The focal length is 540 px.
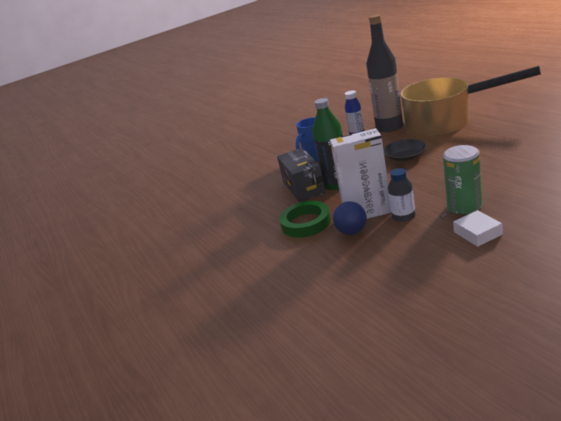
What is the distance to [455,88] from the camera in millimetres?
1459

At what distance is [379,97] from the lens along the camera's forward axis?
1.433 m

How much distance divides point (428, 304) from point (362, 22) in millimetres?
2170

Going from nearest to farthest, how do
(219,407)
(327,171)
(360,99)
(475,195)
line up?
(219,407), (475,195), (327,171), (360,99)

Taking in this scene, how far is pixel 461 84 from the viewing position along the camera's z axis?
4.693 feet

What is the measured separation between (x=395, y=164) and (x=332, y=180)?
0.563 ft

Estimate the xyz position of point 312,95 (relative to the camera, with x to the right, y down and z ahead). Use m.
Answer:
(0.111, -0.400, 1.891)

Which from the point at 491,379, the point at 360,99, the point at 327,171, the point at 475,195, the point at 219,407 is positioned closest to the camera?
the point at 491,379

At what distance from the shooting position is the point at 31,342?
3.306ft

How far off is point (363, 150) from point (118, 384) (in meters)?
0.602

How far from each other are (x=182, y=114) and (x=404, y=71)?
827 millimetres

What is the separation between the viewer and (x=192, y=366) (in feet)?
2.813

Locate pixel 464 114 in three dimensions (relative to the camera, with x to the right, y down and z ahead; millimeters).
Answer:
(471, -247, 1385)

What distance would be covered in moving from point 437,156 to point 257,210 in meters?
0.450

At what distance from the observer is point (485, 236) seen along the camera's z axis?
3.136 feet

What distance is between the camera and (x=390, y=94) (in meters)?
1.424

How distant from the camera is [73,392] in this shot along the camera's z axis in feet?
2.844

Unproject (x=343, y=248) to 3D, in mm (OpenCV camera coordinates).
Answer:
(123, 73, 1047)

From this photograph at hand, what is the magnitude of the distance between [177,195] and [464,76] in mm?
984

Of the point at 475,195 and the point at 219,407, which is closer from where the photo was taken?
the point at 219,407

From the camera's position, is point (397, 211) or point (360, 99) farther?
point (360, 99)

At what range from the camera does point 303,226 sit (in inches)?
43.44
